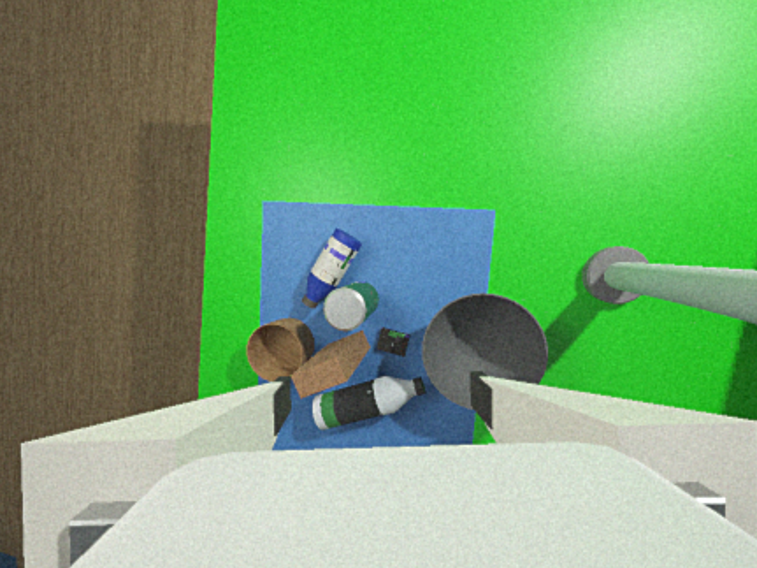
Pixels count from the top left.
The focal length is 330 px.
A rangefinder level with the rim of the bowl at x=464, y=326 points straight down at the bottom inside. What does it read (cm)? Around 8.6 cm
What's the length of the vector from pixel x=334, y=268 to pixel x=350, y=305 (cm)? Around 9.9 cm
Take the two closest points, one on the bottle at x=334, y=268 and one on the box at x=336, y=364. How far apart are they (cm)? Around 7.2 cm
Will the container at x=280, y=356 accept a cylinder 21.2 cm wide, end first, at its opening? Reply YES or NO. NO
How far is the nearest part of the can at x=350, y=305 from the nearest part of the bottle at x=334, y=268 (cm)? Around 1.4 cm
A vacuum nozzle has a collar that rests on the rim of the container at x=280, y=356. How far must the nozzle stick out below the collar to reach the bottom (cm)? Around 6.1 cm
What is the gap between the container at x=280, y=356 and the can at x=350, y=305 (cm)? Around 8.4 cm
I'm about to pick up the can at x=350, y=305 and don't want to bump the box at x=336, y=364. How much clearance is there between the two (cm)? Around 2.5 cm
